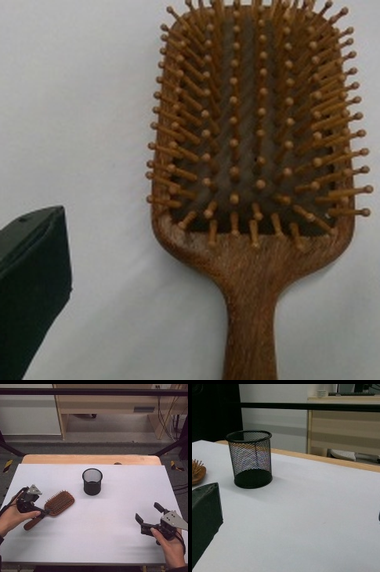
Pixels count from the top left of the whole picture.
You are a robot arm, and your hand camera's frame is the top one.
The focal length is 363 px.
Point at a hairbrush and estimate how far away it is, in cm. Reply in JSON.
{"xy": [255, 192], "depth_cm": 13.8}
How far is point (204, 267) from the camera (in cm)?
13.8
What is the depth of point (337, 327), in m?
0.14
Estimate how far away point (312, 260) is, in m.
0.14
